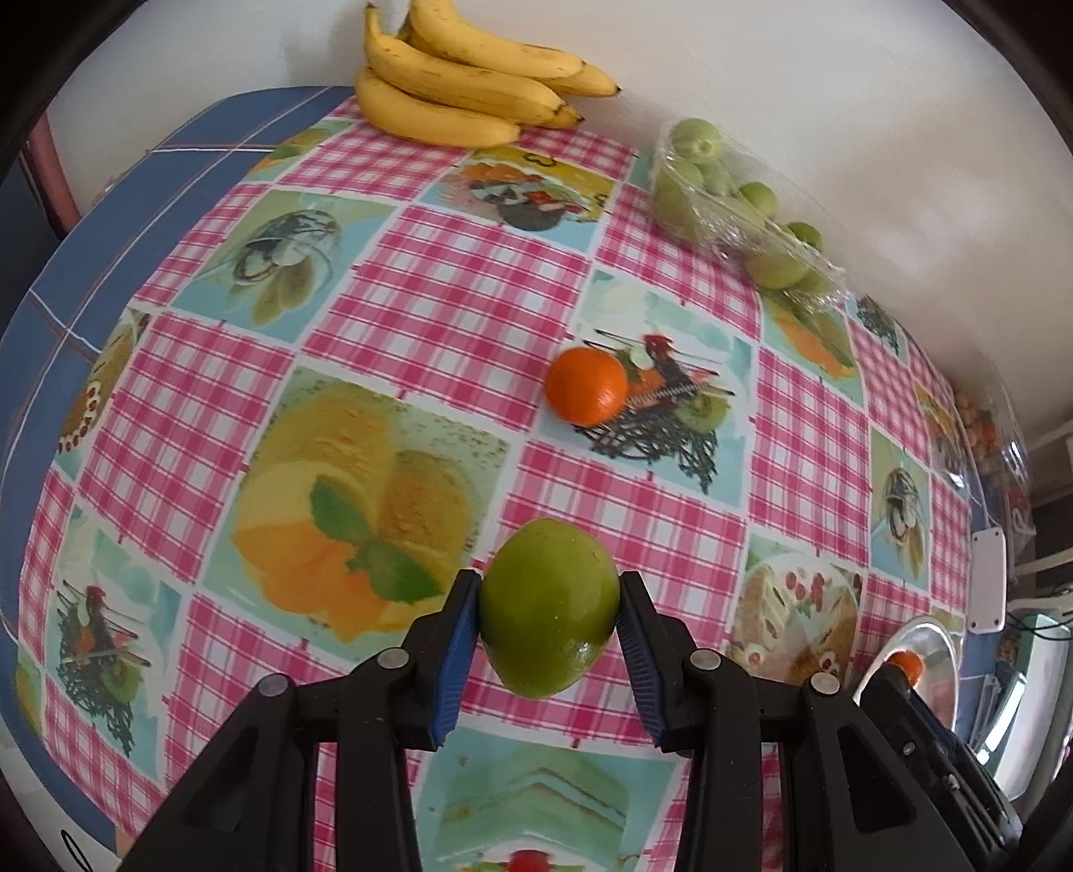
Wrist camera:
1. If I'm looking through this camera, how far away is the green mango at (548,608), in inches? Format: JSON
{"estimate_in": 3.8}
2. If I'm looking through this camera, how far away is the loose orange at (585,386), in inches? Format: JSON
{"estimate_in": 6.6}
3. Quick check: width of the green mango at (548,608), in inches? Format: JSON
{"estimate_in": 1.5}
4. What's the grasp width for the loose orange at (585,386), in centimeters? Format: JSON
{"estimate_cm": 3.7}
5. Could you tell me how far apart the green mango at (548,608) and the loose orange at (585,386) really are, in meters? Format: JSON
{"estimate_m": 0.101}
